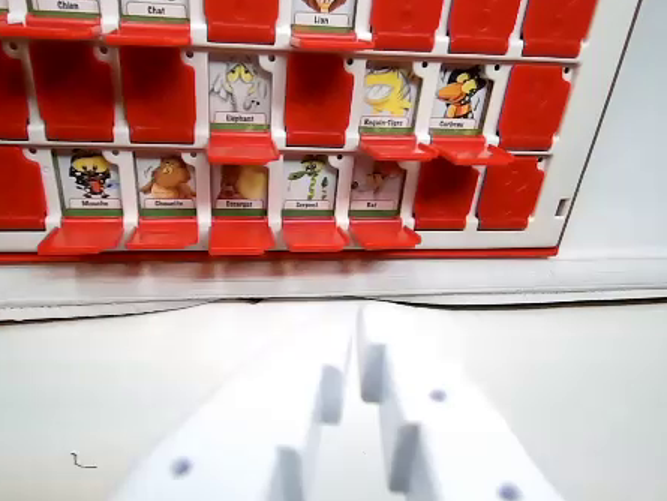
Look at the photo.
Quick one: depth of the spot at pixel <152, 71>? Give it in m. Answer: 0.201 m
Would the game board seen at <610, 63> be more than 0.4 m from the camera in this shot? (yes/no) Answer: no
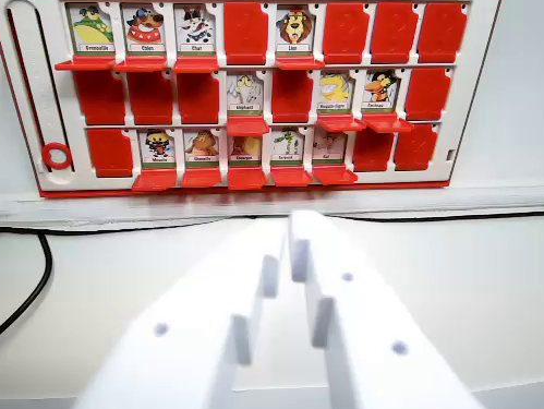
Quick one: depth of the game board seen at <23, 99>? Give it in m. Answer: 0.235 m
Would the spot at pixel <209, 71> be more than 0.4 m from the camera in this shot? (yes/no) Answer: no
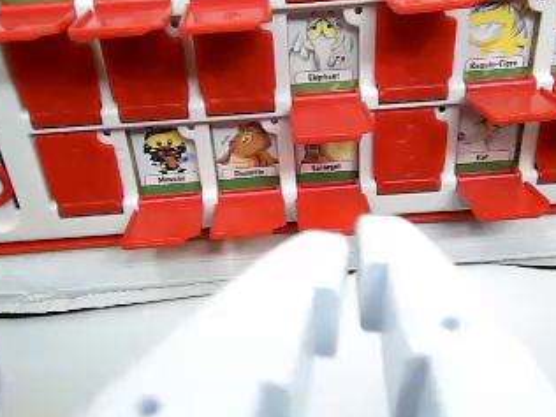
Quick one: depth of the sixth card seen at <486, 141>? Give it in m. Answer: 0.243 m
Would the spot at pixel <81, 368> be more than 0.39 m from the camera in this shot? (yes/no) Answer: no
